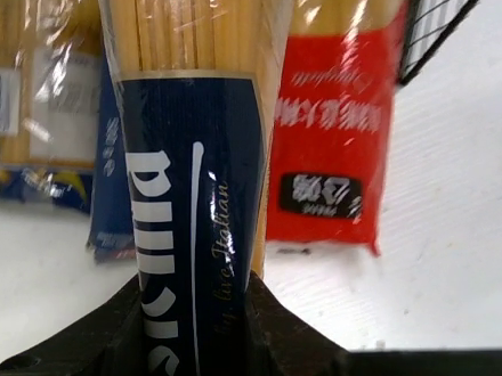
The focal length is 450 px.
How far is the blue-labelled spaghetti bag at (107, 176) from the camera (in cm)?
19.9
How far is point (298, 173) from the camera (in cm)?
21.5
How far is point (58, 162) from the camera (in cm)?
21.1
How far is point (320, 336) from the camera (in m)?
0.09
